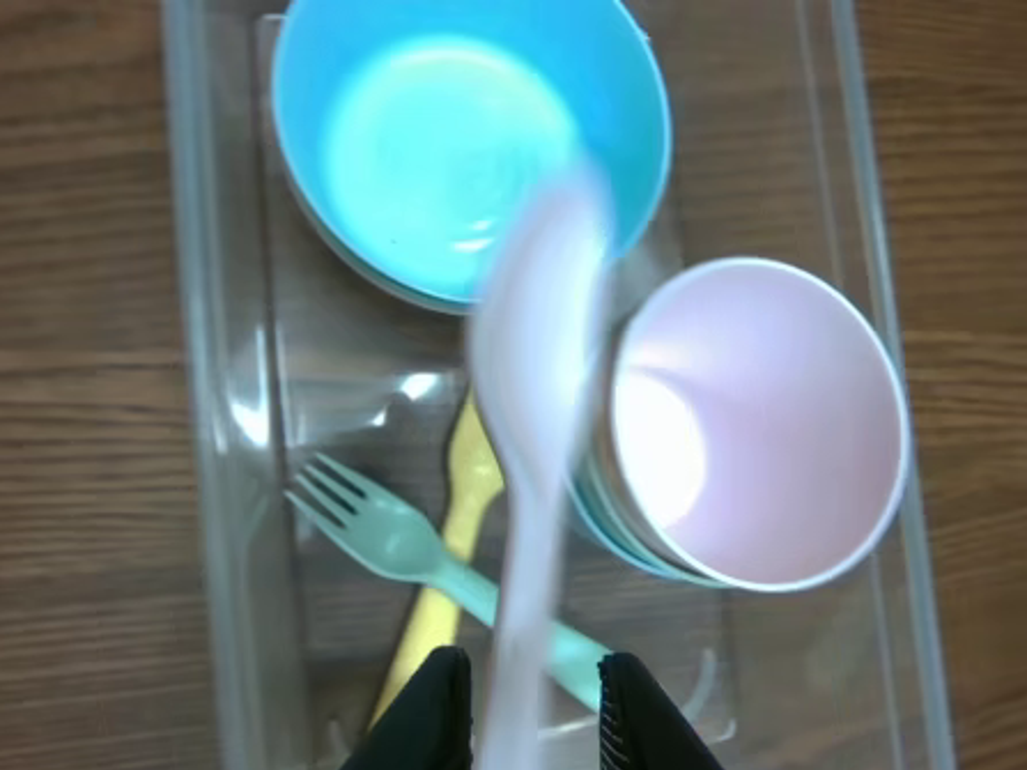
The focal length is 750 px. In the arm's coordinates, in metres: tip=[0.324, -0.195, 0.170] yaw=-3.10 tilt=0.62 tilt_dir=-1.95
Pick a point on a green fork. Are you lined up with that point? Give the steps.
Green fork: pixel (366, 527)
Spot straight below the gripper: (400, 563)
Error right in the picture ≈ -0.011 m
Error up in the picture ≈ 0.012 m
Picture right, in the arm's axes = (cos(yaw), sin(yaw)) = (cos(-3.10), sin(-3.10)) = (-0.999, -0.042)
Picture up, in the arm's axes = (-sin(yaw), cos(yaw)) = (0.042, -0.999)
Move = error right · picture right + error up · picture up = -0.011 · (-0.999, -0.042) + 0.012 · (0.042, -0.999) = (0.011, -0.012) m
Goal = tip + move = (0.324, -0.195) + (0.011, -0.012) = (0.335, -0.207) m
Distance to move = √(0.011² + (-0.012)²) = 0.016 m
Lined up (within 0.02 m)? 0.016 < 0.02, so yes
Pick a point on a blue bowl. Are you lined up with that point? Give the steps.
Blue bowl: pixel (423, 159)
Spot straight below the gripper: (400, 563)
Error right in the picture ≈ 0.003 m
Error up in the picture ≈ 0.139 m
Picture right, in the arm's axes = (cos(yaw), sin(yaw)) = (cos(-3.10), sin(-3.10)) = (-0.999, -0.042)
Picture up, in the arm's axes = (-sin(yaw), cos(yaw)) = (0.042, -0.999)
Move = error right · picture right + error up · picture up = 0.003 · (-0.999, -0.042) + 0.139 · (0.042, -0.999) = (0.003, -0.139) m
Goal = tip + move = (0.324, -0.195) + (0.003, -0.139) = (0.327, -0.334) m
Distance to move = √(0.003² + (-0.139)²) = 0.139 m
Lined up (within 0.02 m)? 0.139 ≥ 0.02, so no
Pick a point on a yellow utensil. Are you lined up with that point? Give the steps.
Yellow utensil: pixel (465, 470)
Spot straight below the gripper: (400, 563)
Error right in the picture ≈ 0.022 m
Error up in the picture ≈ 0.032 m
Picture right, in the arm's axes = (cos(yaw), sin(yaw)) = (cos(-3.10), sin(-3.10)) = (-0.999, -0.042)
Picture up, in the arm's axes = (-sin(yaw), cos(yaw)) = (0.042, -0.999)
Move = error right · picture right + error up · picture up = 0.022 · (-0.999, -0.042) + 0.032 · (0.042, -0.999) = (-0.021, -0.033) m
Goal = tip + move = (0.324, -0.195) + (-0.021, -0.033) = (0.303, -0.228) m
Distance to move = √((-0.021)² + (-0.033)²) = 0.039 m
Lined up (within 0.02 m)? 0.039 ≥ 0.02, so no
